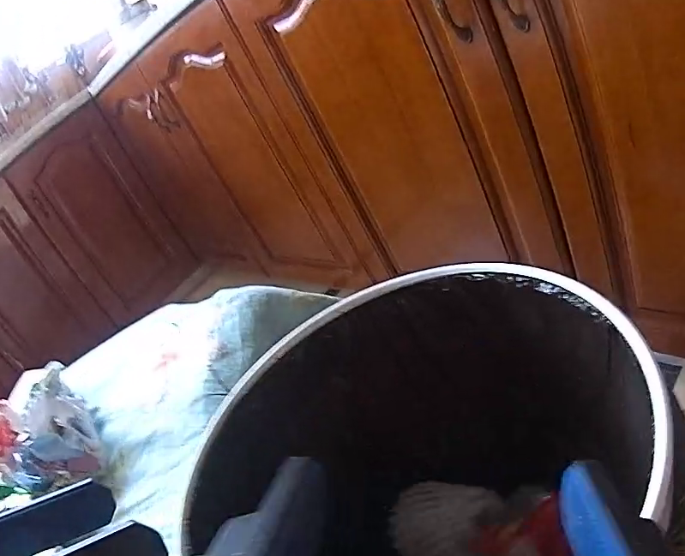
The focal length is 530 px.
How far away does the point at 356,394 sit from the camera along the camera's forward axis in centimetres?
26.7

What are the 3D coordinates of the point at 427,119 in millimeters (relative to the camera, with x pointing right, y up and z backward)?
(102, 202, -643)

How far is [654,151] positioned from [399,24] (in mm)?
318

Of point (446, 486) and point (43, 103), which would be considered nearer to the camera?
point (446, 486)

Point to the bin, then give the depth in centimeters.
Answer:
(651, 396), 13.7 centimeters

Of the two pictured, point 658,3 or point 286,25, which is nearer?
point 658,3

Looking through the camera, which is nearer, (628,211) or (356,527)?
(356,527)

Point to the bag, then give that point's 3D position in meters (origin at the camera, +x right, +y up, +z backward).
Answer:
(526, 554), at (0.093, -0.146, -0.237)

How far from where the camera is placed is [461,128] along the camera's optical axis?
24.16 inches

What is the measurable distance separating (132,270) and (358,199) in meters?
0.962

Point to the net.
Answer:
[445,529]

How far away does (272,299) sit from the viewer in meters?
0.389

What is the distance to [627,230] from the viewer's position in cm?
54.2

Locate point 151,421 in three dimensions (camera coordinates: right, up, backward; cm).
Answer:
(-12.2, -8.5, -30.6)

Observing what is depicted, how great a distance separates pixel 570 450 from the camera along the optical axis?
23.6cm

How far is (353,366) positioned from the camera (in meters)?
0.264

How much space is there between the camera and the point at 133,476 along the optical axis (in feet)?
0.885

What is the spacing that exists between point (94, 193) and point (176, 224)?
281 mm

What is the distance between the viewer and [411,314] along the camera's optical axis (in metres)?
0.253

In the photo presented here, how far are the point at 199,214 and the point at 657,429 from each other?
1.372 m
